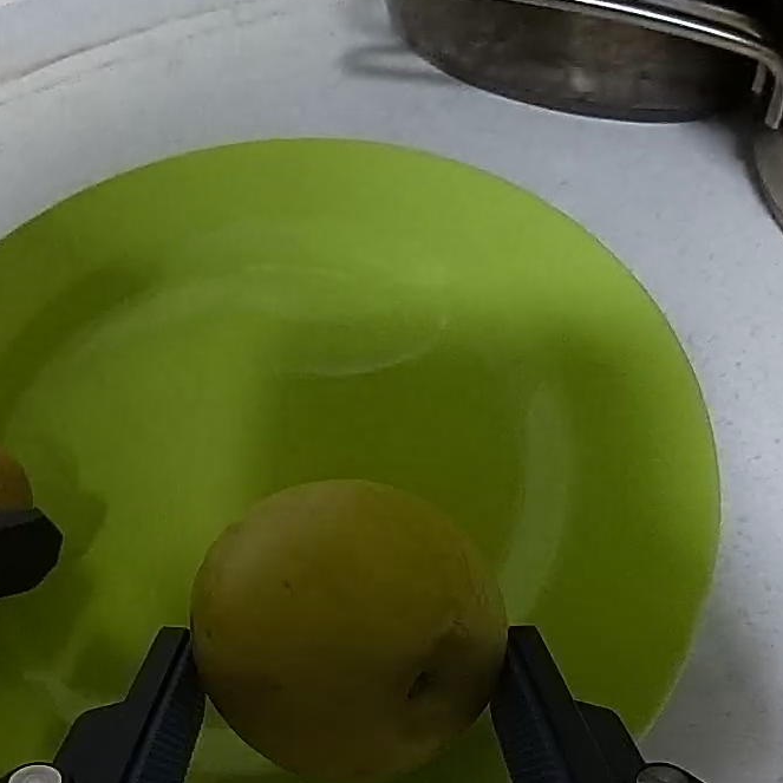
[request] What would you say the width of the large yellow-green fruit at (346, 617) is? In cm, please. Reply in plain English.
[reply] To grasp the large yellow-green fruit at (346, 617), the gripper must open about 4.4 centimetres.
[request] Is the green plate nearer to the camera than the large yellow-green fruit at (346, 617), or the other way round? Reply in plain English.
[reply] Of the large yellow-green fruit at (346, 617) and the green plate, the one in front from the camera's view is the large yellow-green fruit.
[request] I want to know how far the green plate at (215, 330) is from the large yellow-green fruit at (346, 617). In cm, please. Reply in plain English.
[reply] The distance separating the green plate at (215, 330) and the large yellow-green fruit at (346, 617) is roughly 12.4 centimetres.
